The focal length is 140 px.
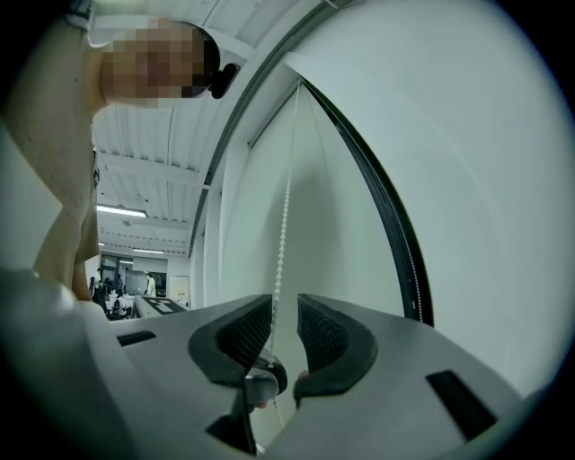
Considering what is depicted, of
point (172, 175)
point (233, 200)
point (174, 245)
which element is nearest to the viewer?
point (233, 200)

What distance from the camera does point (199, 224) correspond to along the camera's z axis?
111.76 inches

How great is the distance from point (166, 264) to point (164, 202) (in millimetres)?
4662

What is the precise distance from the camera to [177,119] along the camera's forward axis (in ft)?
3.331

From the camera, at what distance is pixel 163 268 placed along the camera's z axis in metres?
4.917

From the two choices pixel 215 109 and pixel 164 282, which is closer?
pixel 215 109

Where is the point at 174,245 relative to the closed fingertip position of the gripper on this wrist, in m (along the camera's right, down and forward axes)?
(-4.271, 0.619, 4.380)

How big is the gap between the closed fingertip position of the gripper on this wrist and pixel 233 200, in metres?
0.884

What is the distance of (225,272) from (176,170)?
1883 mm

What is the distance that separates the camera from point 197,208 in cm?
235.1

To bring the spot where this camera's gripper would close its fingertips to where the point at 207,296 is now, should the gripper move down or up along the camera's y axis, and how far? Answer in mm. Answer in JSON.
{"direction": "down", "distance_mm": 690}

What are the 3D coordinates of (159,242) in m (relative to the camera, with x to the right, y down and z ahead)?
(-4.578, 0.498, 3.967)

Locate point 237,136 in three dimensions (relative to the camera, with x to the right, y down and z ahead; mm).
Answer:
(-446, -898, 1132)

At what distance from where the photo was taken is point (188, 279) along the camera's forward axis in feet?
16.764

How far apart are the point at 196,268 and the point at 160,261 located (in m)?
4.308

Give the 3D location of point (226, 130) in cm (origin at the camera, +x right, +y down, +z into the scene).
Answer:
(-63.1, -109.0, 125.5)

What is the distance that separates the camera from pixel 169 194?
81.22 inches

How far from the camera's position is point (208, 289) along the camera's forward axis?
1.327 metres

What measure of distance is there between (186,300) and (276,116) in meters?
4.859

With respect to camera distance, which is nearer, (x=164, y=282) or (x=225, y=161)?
(x=225, y=161)

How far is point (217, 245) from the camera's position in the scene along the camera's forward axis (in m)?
1.573

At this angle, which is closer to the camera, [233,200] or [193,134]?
[233,200]

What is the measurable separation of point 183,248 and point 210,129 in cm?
519.2

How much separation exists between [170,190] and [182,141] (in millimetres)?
1112

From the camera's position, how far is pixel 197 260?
2.827 metres

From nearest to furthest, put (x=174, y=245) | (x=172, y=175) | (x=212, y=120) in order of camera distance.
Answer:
(x=212, y=120) < (x=172, y=175) < (x=174, y=245)
